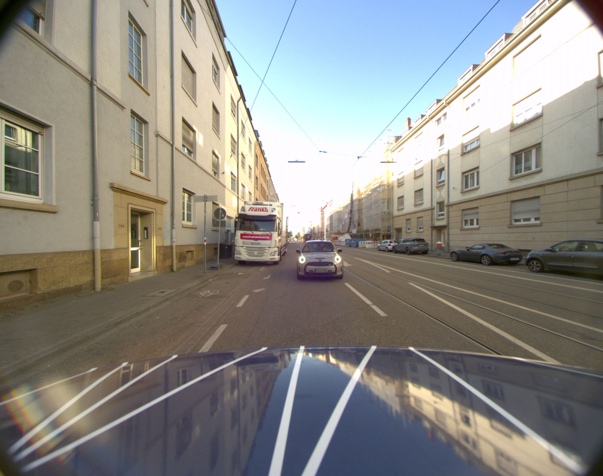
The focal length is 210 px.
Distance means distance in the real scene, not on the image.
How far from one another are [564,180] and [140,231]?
20620mm

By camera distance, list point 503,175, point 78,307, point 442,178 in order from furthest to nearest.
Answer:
point 442,178
point 503,175
point 78,307

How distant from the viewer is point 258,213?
11.6 meters

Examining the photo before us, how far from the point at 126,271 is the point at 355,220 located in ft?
135

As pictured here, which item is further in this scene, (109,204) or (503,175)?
(503,175)

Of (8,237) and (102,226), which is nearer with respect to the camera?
(8,237)

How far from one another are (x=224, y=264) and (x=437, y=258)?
1580cm

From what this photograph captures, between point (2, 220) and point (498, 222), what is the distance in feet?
74.2

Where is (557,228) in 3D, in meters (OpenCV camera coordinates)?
(14.22, -0.69, 11.82)

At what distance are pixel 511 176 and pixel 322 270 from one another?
16139mm

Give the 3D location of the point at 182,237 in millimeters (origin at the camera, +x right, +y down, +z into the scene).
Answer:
(-5713, -143, 10038)

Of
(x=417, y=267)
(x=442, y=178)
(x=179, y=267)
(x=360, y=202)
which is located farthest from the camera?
(x=360, y=202)

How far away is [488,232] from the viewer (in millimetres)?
16037

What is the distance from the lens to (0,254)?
12.5ft

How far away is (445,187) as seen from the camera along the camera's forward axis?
67.8ft

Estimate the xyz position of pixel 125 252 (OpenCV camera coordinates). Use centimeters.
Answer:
(-556, 37, 666)

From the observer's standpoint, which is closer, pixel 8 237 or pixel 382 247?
pixel 8 237

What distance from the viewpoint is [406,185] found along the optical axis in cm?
2771

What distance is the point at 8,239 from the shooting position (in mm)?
3927

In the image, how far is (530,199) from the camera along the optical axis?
13.3 metres

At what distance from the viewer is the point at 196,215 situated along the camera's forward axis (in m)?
11.5

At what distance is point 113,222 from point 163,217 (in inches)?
96.8

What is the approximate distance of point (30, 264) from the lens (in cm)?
422
